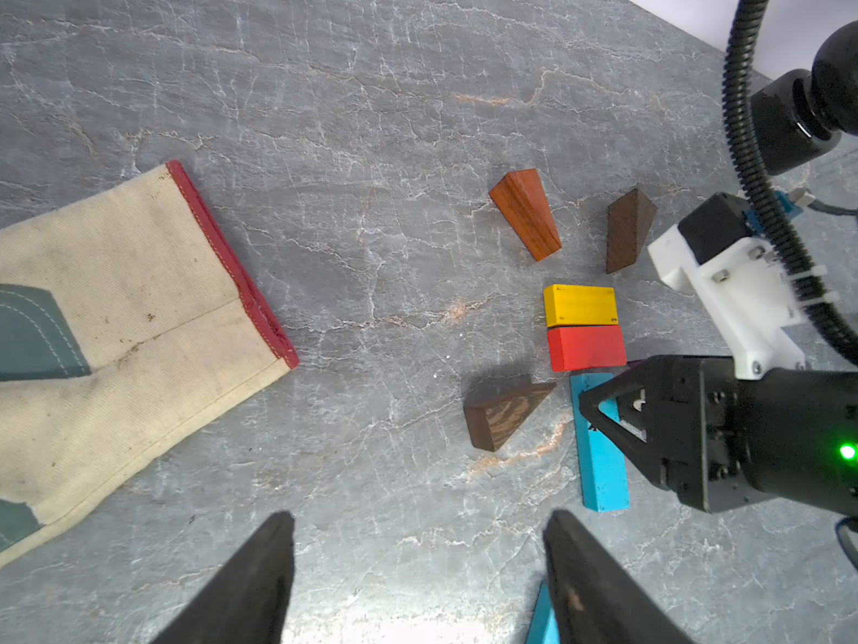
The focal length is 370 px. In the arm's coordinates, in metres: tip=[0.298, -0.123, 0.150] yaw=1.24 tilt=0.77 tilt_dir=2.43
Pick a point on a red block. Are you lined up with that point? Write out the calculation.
Red block: pixel (585, 347)
Going straight down, the gripper lands at: (335, 468)
Error right in the image ≈ 0.179 m
Error up in the image ≈ 0.075 m
Image right, in the arm's axes = (cos(yaw), sin(yaw)) = (cos(1.24), sin(1.24)) = (0.325, 0.946)
Image up, in the arm's axes = (-sin(yaw), cos(yaw)) = (-0.946, 0.325)
Move = error right × image right + error up × image up = 0.179 × (0.325, 0.946) + 0.075 × (-0.946, 0.325) = (-0.013, 0.194) m
Goal = tip + move = (0.298, -0.123) + (-0.013, 0.194) = (0.285, 0.071) m
Length of the move = √((-0.013)² + 0.194²) = 0.194 m
Lined up (within 0.02 m)? 0.194 ≥ 0.02, so no
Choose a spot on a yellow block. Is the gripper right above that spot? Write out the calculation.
Yellow block: pixel (578, 306)
Going straight down, the gripper lands at: (335, 468)
Error right in the image ≈ 0.176 m
Error up in the image ≈ 0.105 m
Image right, in the arm's axes = (cos(yaw), sin(yaw)) = (cos(1.24), sin(1.24)) = (0.325, 0.946)
Image up, in the arm's axes = (-sin(yaw), cos(yaw)) = (-0.946, 0.325)
Move = error right × image right + error up × image up = 0.176 × (0.325, 0.946) + 0.105 × (-0.946, 0.325) = (-0.042, 0.201) m
Goal = tip + move = (0.298, -0.123) + (-0.042, 0.201) = (0.256, 0.078) m
Length of the move = √((-0.042)² + 0.201²) = 0.205 m
Lined up (within 0.02 m)? 0.205 ≥ 0.02, so no
